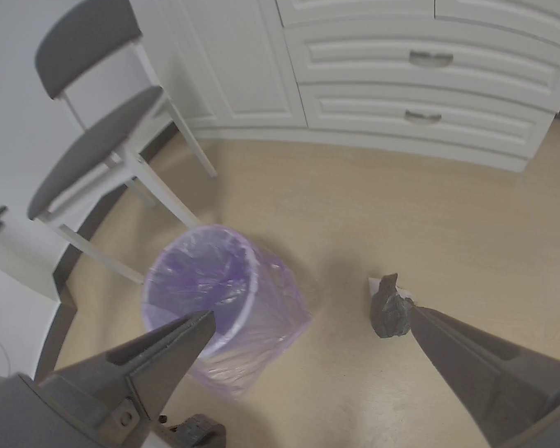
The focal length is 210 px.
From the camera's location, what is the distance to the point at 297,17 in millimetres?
418

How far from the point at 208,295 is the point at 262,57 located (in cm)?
69.5

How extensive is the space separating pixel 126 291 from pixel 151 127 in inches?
37.98

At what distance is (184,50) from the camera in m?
0.647

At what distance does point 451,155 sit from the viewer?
554 millimetres

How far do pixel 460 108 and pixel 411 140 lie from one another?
0.197 m

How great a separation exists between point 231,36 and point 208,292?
0.746 meters

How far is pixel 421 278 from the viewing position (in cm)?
43.1

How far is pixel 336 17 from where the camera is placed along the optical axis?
378 millimetres

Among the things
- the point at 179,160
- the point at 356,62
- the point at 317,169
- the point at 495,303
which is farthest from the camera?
the point at 179,160

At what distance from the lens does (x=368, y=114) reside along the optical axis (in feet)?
1.933

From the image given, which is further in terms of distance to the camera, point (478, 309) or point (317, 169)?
point (317, 169)

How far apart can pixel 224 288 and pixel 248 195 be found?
0.412 metres

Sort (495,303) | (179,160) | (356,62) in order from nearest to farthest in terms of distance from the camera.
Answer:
(495,303), (356,62), (179,160)

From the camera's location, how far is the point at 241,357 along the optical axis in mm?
273

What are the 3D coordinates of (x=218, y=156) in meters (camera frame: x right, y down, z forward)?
(-0.299, -0.317, 0.983)

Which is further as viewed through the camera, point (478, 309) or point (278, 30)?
point (278, 30)

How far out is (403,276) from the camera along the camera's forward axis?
45.0 centimetres

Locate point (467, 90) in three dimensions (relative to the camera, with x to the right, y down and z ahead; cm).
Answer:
(47.5, -34.1, 35.7)

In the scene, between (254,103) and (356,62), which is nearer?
(356,62)

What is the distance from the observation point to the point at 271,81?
63.8cm

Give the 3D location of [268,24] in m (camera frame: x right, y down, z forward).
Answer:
(-0.053, -0.568, 0.464)

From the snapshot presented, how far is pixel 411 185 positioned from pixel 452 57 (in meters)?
0.381
